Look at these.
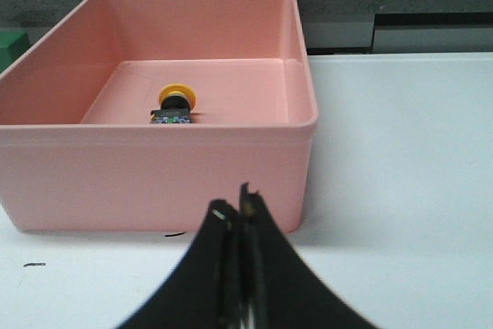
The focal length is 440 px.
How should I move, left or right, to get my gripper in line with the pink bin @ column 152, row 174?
Left.
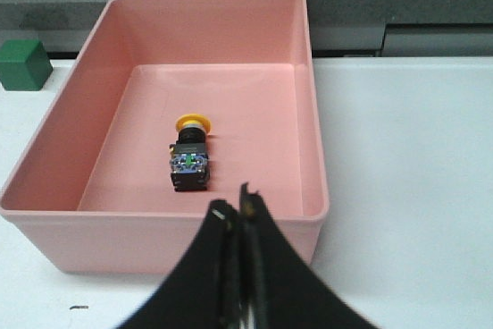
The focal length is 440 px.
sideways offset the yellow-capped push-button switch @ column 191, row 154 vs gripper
Left by 43 mm.
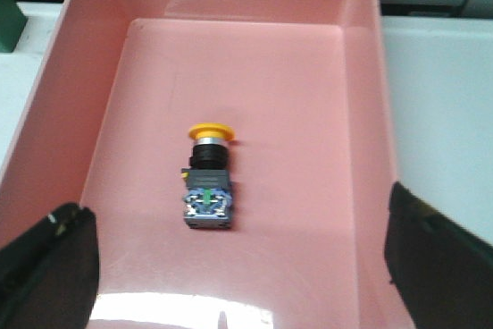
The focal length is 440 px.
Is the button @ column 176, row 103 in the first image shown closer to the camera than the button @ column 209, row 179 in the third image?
No.
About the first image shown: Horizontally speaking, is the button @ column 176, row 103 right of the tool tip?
No.
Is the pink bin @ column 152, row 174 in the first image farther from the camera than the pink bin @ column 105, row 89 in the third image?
No.
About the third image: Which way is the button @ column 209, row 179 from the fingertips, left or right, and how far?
Left by 19 mm.
